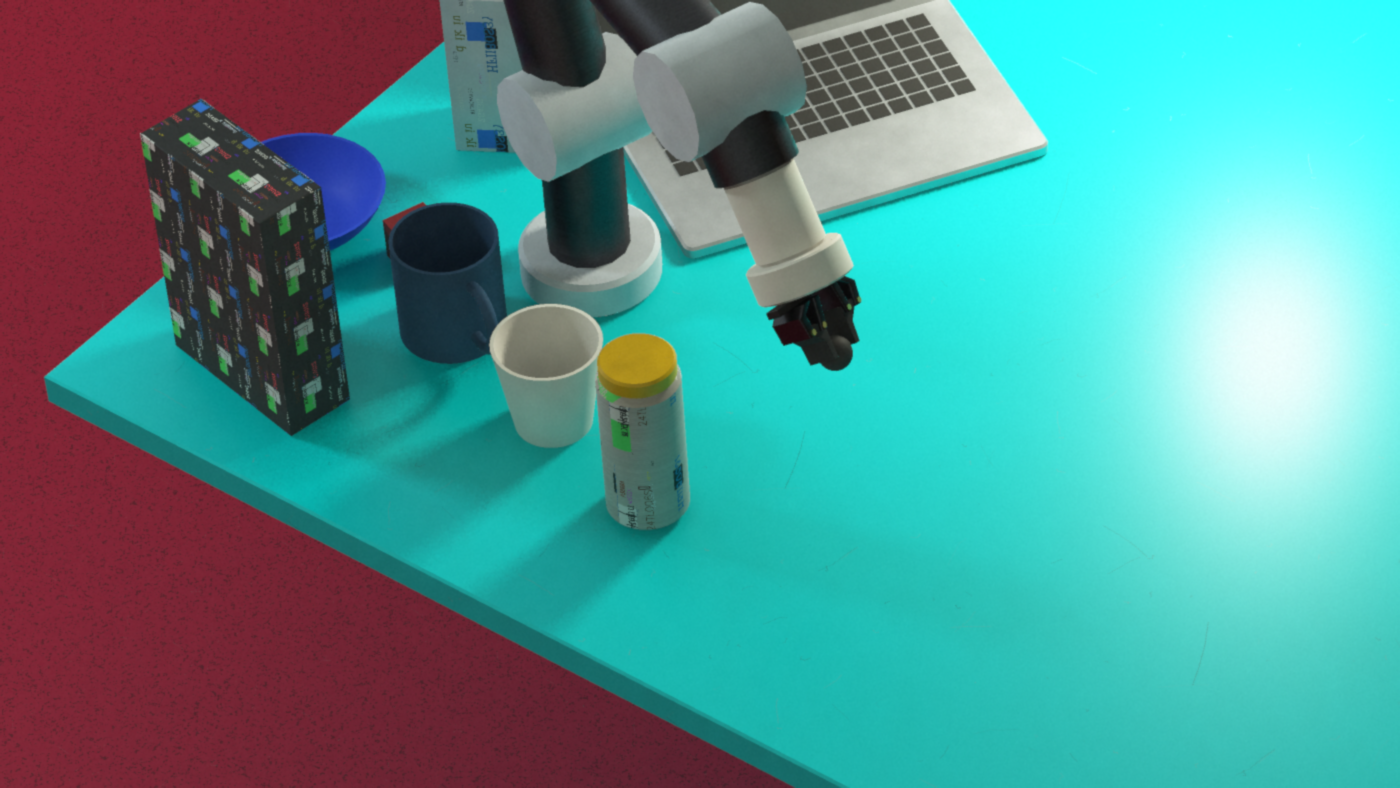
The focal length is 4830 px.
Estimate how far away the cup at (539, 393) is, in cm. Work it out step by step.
Real size ≈ 10.9 cm
Edges: (533, 444), (550, 304)
Size in pixels = √((550 − 533)² + (444 − 304)²) = 141 px
Depth = focal length × real size / size in pixels = 4830 × 10.9 / 141 = 373.4 cm
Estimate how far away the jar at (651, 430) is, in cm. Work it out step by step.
Real size ≈ 6.3 cm
Edges: (600, 435), (684, 427)
Size in pixels = √((684 − 600)² + (435 − 427)²) = 84 px
Depth = focal length × real size / size in pixels = 4830 × 6.3 / 84 = 362.2 cm
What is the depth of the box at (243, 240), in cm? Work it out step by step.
Real size ≈ 24.7 cm
Edges: (222, 114), (274, 422)
Size in pixels = √((274 − 222)² + (422 − 114)²) = 312 px
Depth = focal length × real size / size in pixels = 4830 × 24.7 / 312 = 382.4 cm
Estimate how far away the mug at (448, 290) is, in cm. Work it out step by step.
Real size ≈ 12.6 cm
Edges: (439, 203), (456, 362)
Size in pixels = √((456 − 439)² + (362 − 203)²) = 160 px
Depth = focal length × real size / size in pixels = 4830 × 12.6 / 160 = 380.4 cm
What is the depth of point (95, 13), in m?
5.118
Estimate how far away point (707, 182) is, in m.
3.927
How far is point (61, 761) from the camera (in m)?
4.330
